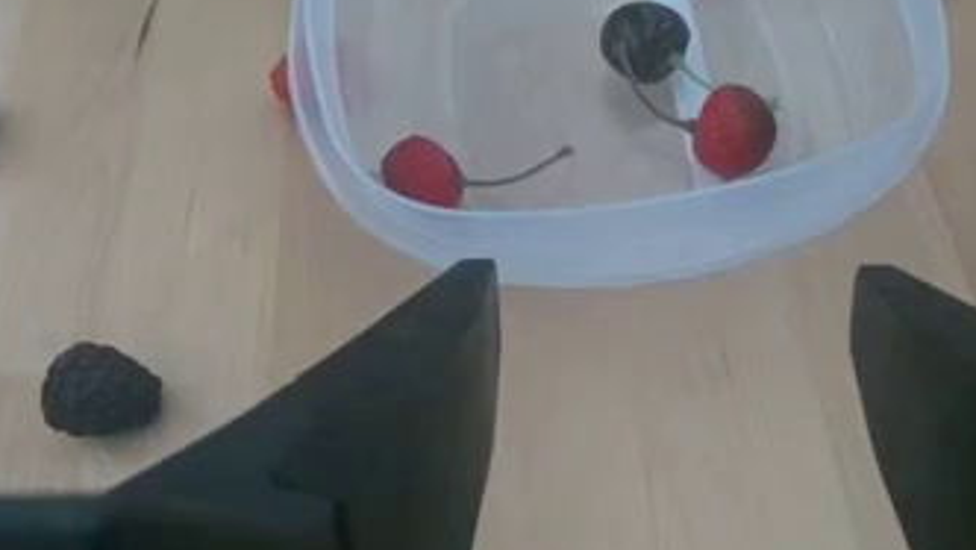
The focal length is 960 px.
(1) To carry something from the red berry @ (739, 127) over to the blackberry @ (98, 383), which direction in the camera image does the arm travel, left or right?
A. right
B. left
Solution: B
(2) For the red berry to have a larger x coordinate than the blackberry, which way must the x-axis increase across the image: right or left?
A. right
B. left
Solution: A
